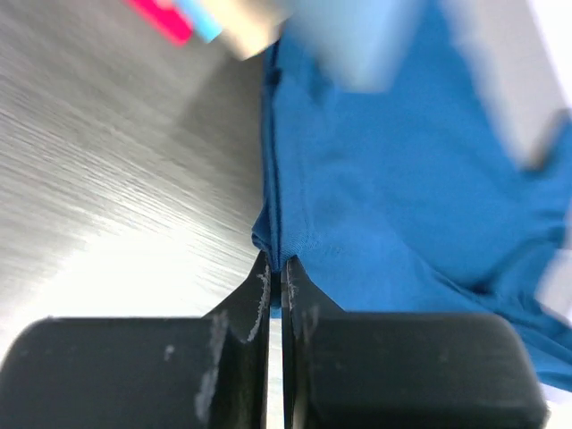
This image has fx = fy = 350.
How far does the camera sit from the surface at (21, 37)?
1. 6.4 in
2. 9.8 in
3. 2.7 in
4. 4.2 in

1. 6.4 in

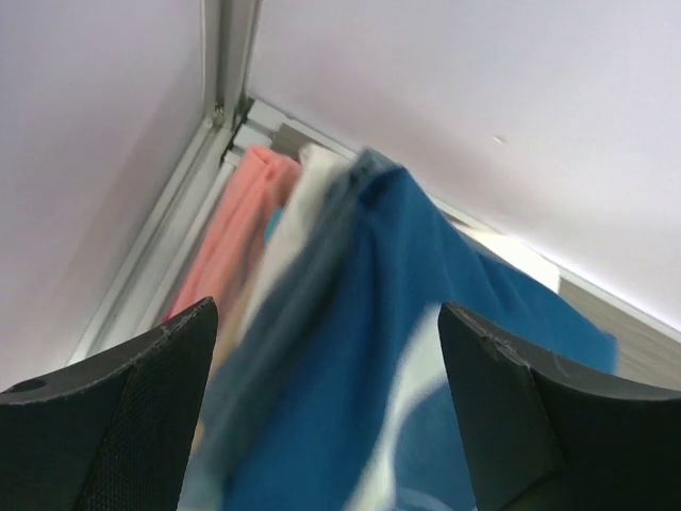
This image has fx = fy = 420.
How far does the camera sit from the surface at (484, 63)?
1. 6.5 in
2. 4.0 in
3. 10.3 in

3. 10.3 in

